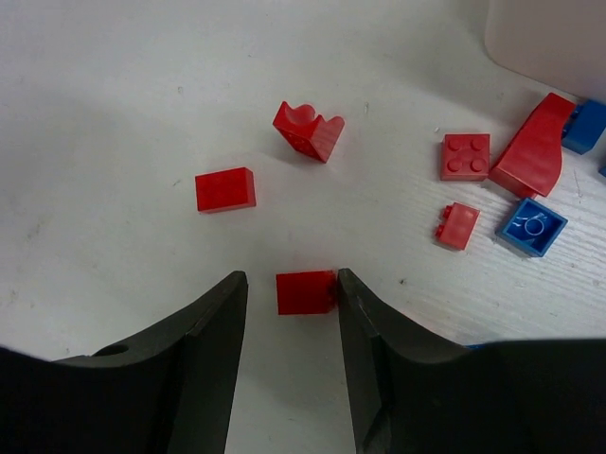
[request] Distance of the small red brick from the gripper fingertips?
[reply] About 0.4 in
